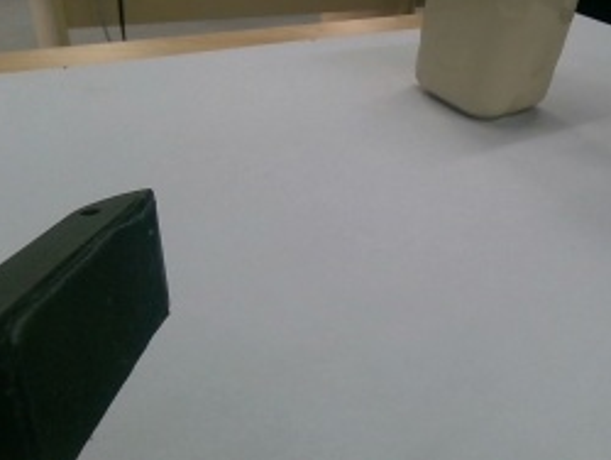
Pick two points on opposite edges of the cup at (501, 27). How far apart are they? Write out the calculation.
Actual size ≈ 9.6 cm
Endpoints: (424, 10), (562, 41)
Size in the image = √((562 − 424)² + (41 − 10)²) = 141 px
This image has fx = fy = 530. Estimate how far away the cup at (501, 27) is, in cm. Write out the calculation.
Distance = focal length × actual size / size in the image = 530 × 9.6 / 141 = 36.1 cm
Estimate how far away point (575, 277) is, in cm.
24.5
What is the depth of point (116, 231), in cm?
7.8
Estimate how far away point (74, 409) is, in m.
0.066
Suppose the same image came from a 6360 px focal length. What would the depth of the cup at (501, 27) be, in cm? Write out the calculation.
Distance = focal length × actual size / size in the image = 6360 × 9.6 / 141 = 433.0 cm
